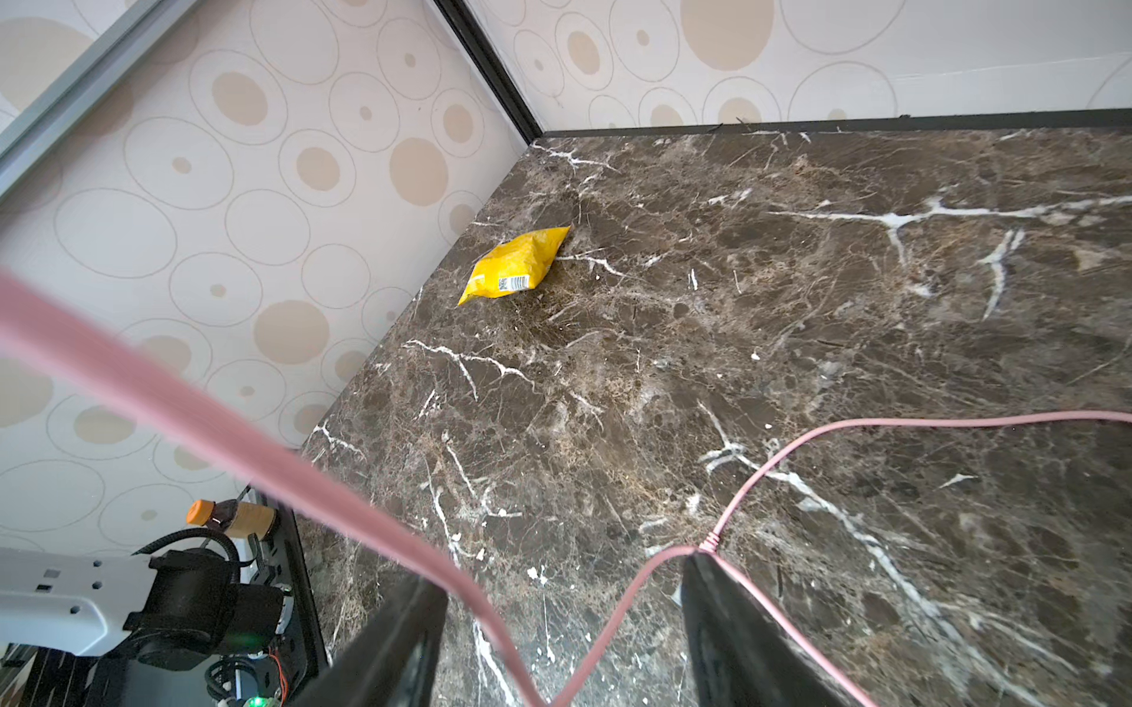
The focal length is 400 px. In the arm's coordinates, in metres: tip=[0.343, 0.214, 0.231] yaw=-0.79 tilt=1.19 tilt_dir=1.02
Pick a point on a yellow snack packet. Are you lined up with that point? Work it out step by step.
Yellow snack packet: at (515, 267)
Spot straight below the gripper: (741, 633)
Error right in the image ≈ -0.156 m
Error up in the image ≈ 0.342 m
Image right, in the arm's axes = (cos(yaw), sin(yaw)) = (cos(-0.79), sin(-0.79)) = (0.704, -0.710)
Image up, in the arm's axes = (-sin(yaw), cos(yaw)) = (0.710, 0.704)
Move = error right · image right + error up · image up = -0.156 · (0.704, -0.710) + 0.342 · (0.710, 0.704) = (0.133, 0.352) m
New position = tip + move = (0.343, 0.214) + (0.133, 0.352) = (0.476, 0.566) m
Length of the move = √(0.133² + 0.352²) = 0.376 m
Lined up (within 0.02 m)? 0.376 ≥ 0.02, so no
